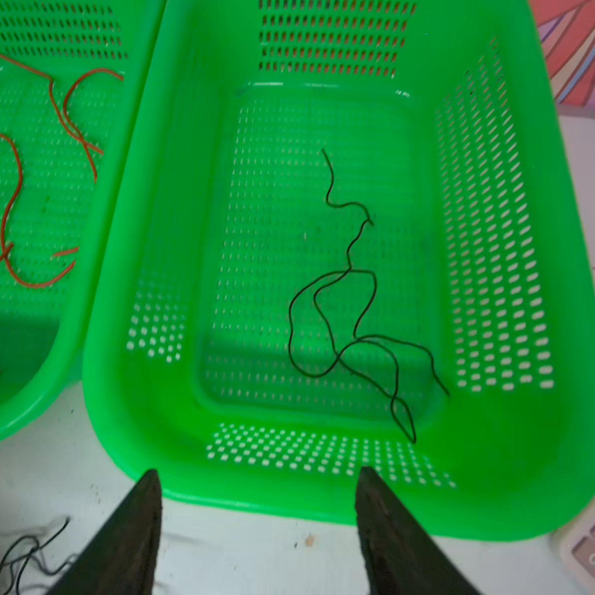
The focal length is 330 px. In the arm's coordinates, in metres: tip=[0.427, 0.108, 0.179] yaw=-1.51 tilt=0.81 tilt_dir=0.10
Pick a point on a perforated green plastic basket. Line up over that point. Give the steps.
Perforated green plastic basket: pixel (412, 88)
Going straight down, the gripper lands at: (257, 457)
Error right in the picture ≈ 0.148 m
Error up in the picture ≈ 0.293 m
Picture right, in the arm's axes = (cos(yaw), sin(yaw)) = (cos(-1.51), sin(-1.51)) = (0.061, -0.998)
Picture up, in the arm's axes = (-sin(yaw), cos(yaw)) = (0.998, 0.061)
Move = error right × picture right + error up × picture up = 0.148 × (0.061, -0.998) + 0.293 × (0.998, 0.061) = (0.301, -0.130) m
Goal = tip + move = (0.427, 0.108) + (0.301, -0.130) = (0.728, -0.022) m
Length of the move = √(0.301² + (-0.130)²) = 0.328 m
Already lined up (within 0.02 m)? 0.328 ≥ 0.02, so no
